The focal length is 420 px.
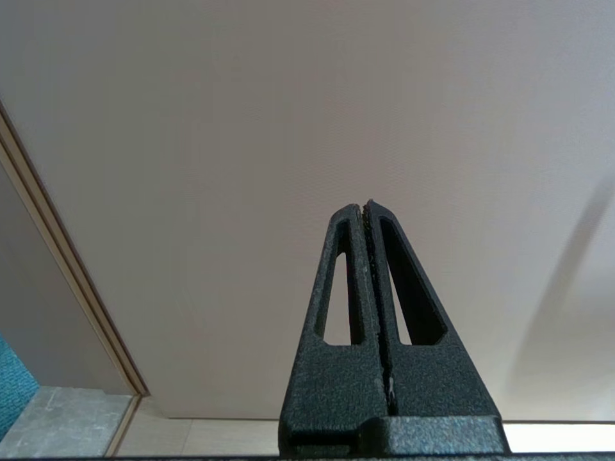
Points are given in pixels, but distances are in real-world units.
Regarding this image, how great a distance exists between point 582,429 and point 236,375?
0.699 m

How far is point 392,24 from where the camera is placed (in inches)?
16.78

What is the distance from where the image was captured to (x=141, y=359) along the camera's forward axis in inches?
31.05

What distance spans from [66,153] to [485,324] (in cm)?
65.8

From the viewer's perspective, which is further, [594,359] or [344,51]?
[594,359]

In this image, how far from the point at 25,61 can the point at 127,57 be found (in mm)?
120

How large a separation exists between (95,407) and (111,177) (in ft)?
1.957

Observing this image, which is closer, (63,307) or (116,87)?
(116,87)

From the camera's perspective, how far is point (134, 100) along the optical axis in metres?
0.498

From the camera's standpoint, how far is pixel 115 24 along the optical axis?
0.453m

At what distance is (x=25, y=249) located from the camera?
2.261ft

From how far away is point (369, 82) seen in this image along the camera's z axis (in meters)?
0.461

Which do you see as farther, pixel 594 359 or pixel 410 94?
pixel 594 359

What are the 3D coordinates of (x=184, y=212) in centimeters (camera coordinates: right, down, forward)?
(-16.7, -2.4, 58.4)

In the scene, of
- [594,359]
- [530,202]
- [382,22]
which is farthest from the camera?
[594,359]

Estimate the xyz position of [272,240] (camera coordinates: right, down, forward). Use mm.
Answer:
(-48, 15, 599)

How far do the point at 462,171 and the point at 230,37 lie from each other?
31.1cm

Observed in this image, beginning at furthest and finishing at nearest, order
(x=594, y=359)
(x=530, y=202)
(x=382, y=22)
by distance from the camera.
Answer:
(x=594, y=359), (x=530, y=202), (x=382, y=22)

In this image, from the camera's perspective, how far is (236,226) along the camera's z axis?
0.590 m

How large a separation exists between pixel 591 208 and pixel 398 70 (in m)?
0.318

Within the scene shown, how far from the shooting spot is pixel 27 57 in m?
0.483

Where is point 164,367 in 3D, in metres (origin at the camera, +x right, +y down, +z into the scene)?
(-0.269, 0.259, 0.797)

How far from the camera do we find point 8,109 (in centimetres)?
52.2
